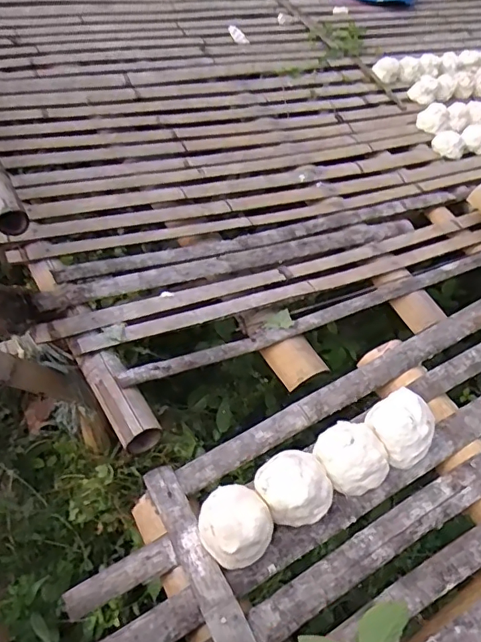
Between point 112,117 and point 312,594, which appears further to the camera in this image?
point 112,117

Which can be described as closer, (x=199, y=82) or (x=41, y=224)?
(x=41, y=224)

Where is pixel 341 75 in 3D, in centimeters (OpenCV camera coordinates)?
(28.5, -69.0, 142.8)

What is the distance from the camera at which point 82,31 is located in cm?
141.4

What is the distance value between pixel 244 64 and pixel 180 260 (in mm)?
786

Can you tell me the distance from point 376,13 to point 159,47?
80.3 cm

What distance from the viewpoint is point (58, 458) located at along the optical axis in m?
1.32

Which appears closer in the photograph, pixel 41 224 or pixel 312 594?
pixel 312 594

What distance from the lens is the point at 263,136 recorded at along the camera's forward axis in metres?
1.22

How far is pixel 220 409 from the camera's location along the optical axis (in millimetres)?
1156

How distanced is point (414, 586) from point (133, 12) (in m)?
1.68

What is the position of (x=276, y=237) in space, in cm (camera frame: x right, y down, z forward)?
(7.0, -16.4, 99.8)

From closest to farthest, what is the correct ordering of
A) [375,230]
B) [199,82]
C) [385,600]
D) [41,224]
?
[385,600] < [41,224] < [375,230] < [199,82]

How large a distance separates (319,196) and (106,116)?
52.5 cm

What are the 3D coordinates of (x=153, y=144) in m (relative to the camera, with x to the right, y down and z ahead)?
(-0.193, -0.389, 1.119)

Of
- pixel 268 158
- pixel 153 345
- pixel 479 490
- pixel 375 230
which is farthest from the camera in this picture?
pixel 268 158

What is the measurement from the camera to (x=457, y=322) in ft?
2.79

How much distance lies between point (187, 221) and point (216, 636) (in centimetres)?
69.5

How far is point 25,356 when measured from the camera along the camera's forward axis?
77.9 centimetres

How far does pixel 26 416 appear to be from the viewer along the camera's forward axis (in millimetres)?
1414

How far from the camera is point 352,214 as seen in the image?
42.57 inches

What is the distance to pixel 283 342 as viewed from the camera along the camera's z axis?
869mm

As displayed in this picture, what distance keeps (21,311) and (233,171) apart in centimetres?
60.3
